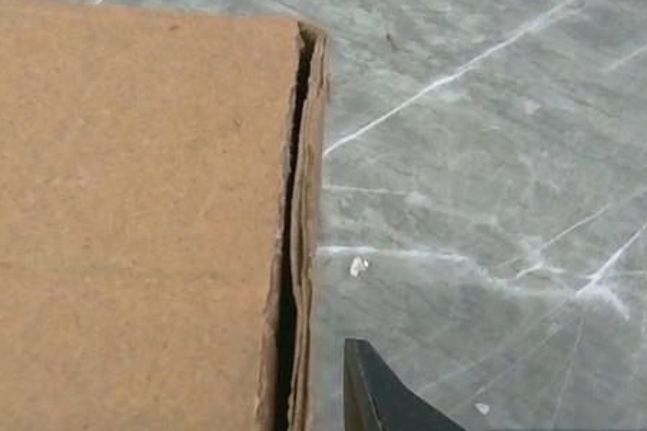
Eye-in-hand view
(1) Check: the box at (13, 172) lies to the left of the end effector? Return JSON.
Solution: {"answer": true}
